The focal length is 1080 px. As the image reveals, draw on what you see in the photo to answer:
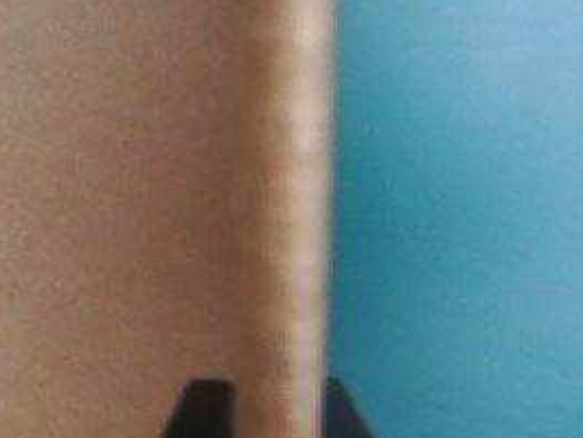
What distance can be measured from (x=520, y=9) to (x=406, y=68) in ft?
0.07

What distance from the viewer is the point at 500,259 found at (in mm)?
185

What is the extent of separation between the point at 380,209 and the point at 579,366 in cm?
4.4

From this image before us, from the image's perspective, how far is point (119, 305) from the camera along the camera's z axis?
181 millimetres

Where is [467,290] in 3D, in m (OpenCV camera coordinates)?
(0.030, 0.012, 0.186)

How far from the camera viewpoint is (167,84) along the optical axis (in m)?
0.17

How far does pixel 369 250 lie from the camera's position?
184 millimetres

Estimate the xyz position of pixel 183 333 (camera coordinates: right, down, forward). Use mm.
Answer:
(-18, 19, 181)

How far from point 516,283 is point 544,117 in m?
0.03

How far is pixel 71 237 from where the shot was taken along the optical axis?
178 mm

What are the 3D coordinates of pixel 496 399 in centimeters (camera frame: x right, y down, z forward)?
(3.5, 3.1, 19.1)

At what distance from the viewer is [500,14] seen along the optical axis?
0.571ft

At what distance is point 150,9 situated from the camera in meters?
0.17

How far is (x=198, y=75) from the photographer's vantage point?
16.9cm

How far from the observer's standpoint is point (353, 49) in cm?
17.6
